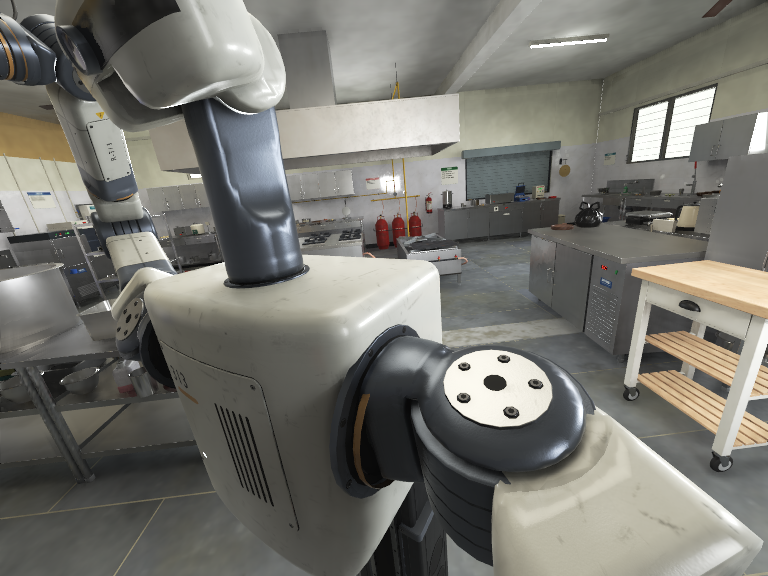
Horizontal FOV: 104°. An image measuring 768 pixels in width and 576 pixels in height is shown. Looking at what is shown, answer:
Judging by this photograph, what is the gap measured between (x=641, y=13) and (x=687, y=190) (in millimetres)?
3116

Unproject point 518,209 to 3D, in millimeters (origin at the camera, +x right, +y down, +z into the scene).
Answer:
(3206, -1871, 7201)

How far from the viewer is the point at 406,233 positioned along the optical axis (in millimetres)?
7909

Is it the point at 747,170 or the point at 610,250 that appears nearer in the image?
the point at 747,170

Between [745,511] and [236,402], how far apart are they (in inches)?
85.04

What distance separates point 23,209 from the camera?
510.4 cm

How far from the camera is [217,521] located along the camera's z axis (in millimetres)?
1477

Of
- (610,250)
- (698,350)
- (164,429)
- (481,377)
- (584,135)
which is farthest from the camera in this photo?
(584,135)

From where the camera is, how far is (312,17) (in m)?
3.478

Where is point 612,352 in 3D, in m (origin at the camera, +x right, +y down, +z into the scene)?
(1.727, 0.487, 2.283)

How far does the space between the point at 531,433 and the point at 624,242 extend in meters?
2.997

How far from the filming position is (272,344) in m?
0.194

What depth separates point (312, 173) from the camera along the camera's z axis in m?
7.329

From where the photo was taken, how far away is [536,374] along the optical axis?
16.8 cm

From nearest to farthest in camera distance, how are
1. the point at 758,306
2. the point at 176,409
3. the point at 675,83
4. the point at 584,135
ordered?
1. the point at 758,306
2. the point at 176,409
3. the point at 675,83
4. the point at 584,135

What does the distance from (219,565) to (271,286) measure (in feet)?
5.552

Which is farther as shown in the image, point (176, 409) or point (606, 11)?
point (606, 11)

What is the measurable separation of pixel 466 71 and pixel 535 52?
4.302 feet

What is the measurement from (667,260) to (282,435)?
8.938 ft

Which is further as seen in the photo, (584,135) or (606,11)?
(584,135)

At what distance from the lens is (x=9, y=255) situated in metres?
4.802

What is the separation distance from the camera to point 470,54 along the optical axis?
457.0 centimetres

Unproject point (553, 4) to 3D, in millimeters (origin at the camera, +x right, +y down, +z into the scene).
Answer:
(2087, -3491, 3721)
